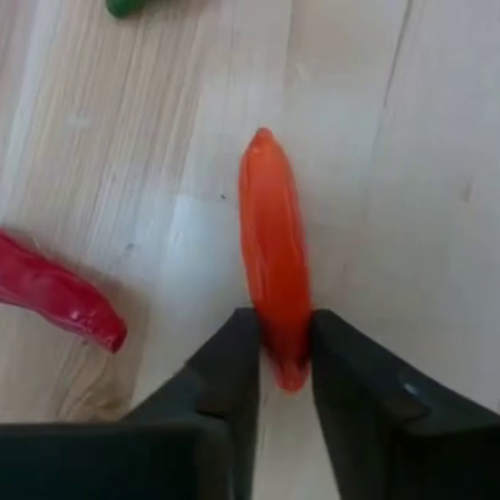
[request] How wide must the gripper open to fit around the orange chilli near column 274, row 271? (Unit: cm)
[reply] 1.4 centimeters
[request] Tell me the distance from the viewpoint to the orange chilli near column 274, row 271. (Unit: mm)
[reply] 99 millimeters
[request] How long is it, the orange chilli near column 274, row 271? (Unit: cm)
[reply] 6.2 centimeters
